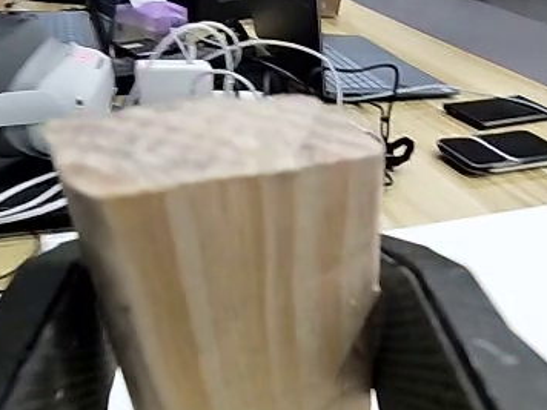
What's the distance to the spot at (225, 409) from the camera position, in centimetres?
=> about 7.0 centimetres
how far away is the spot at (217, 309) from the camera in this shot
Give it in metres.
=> about 0.064 metres
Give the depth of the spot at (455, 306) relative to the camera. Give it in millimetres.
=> about 66 millimetres
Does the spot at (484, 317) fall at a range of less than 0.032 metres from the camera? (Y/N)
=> N
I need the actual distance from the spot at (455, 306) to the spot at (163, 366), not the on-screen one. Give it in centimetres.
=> about 4.2 centimetres
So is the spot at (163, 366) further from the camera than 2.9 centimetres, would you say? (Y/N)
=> Y
